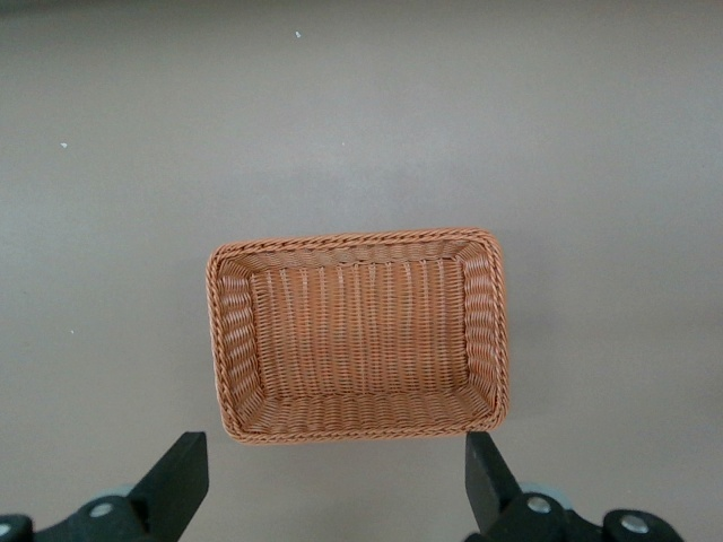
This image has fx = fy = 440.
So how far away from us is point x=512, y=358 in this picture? 56.8cm
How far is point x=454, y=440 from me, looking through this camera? 57.7cm
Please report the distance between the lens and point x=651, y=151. 54.7cm
